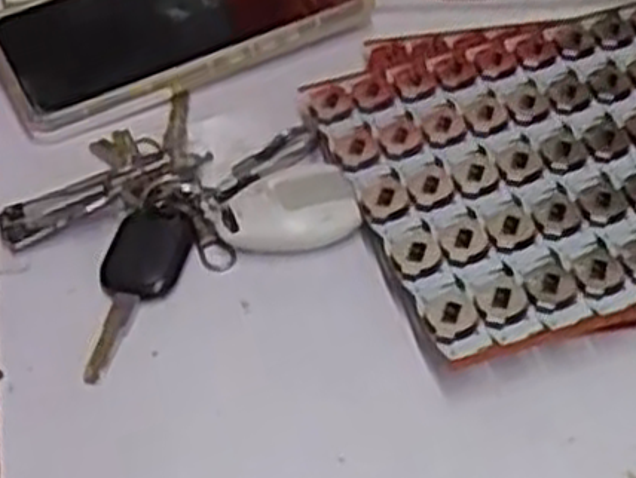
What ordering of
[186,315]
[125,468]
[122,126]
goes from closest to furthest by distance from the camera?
[125,468] → [186,315] → [122,126]

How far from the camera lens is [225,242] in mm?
415

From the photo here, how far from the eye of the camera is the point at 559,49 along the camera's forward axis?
18.28 inches

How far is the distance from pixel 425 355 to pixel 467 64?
14.2 centimetres

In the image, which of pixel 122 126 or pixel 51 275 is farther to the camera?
pixel 122 126

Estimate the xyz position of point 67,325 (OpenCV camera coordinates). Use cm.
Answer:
(-8.9, 3.1, 39.3)

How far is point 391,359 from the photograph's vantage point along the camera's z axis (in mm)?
376

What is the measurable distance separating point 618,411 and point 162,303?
0.162 meters

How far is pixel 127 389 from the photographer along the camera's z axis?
0.378 m

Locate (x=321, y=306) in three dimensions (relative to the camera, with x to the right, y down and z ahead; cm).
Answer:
(0.1, 2.4, 39.4)

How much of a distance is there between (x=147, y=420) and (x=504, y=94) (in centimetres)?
19.5

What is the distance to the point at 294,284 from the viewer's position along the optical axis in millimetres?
404

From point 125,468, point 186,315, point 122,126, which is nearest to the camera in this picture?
point 125,468

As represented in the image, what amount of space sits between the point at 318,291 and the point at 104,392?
3.28 inches

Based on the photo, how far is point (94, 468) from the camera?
1.168 ft

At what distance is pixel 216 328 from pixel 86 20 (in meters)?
0.190

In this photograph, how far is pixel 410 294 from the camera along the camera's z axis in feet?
1.261

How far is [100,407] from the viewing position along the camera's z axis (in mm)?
373

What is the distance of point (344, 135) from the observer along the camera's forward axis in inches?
17.21

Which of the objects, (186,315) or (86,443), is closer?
(86,443)

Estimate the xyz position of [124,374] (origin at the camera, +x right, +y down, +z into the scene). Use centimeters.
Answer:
(-6.7, 4.7, 38.2)

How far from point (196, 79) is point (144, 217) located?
0.284 ft

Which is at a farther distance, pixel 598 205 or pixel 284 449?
pixel 598 205
